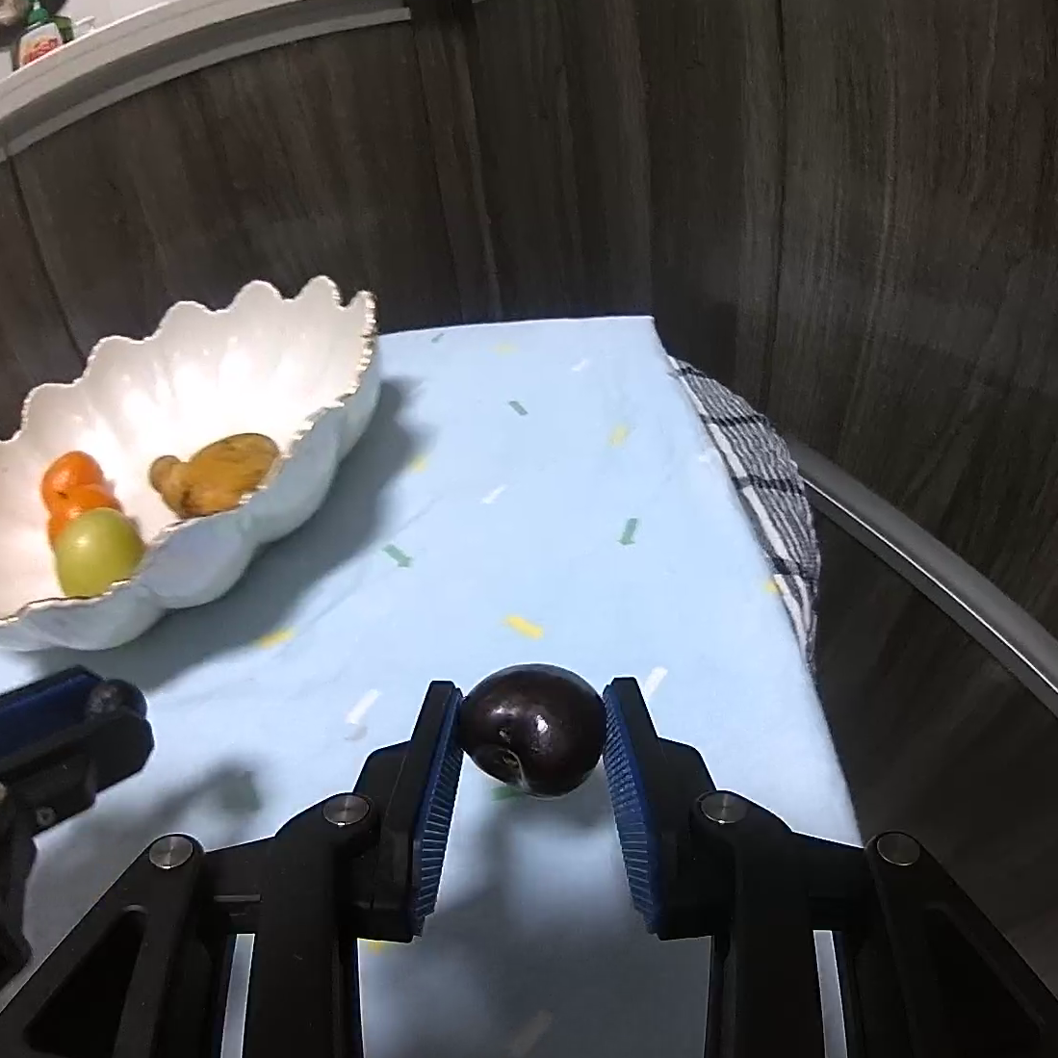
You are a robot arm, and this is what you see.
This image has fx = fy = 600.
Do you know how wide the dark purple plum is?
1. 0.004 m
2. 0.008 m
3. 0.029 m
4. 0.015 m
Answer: 3.
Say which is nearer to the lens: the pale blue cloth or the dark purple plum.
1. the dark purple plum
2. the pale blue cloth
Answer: 1.
